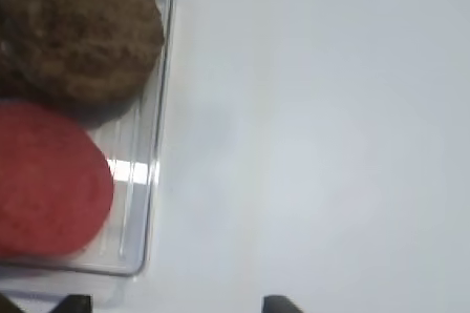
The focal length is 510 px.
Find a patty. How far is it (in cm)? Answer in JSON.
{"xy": [88, 46], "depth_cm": 26.7}
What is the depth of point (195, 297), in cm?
28.7
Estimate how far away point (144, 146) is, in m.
0.298
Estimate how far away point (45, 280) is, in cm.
28.6
